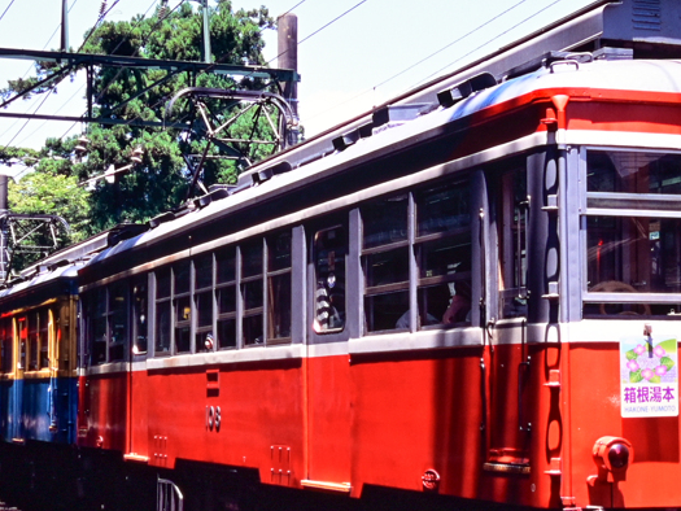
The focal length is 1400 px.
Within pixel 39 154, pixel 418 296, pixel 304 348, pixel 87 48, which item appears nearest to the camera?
pixel 418 296

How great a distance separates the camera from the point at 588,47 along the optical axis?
7.22 metres

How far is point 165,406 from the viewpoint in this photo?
12379 millimetres

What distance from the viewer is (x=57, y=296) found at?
1731cm

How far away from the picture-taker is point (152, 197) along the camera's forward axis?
119 feet

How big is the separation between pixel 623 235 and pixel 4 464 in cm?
1731

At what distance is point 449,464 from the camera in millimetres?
7229

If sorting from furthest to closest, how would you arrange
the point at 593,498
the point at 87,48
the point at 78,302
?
1. the point at 87,48
2. the point at 78,302
3. the point at 593,498

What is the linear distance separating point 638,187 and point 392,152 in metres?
1.75

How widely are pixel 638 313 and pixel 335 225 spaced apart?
2.66m

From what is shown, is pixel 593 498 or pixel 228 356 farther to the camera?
pixel 228 356

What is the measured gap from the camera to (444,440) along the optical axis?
7.28m

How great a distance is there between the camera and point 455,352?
7.23 m

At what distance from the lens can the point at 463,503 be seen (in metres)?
7.37

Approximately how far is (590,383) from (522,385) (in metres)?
0.36

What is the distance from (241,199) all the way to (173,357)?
2.19 meters

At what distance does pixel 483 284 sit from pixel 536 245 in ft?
1.57

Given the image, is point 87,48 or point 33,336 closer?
point 33,336

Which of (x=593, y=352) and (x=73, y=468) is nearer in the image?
(x=593, y=352)

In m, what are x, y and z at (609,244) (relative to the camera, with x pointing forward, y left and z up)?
(6.61, -1.28, 0.05)

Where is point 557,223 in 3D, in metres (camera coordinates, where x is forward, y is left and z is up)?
(6.49, -1.01, 0.15)

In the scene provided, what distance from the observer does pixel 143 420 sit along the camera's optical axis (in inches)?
516

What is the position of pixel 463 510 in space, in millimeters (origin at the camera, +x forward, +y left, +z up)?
(7396, -655, -1359)
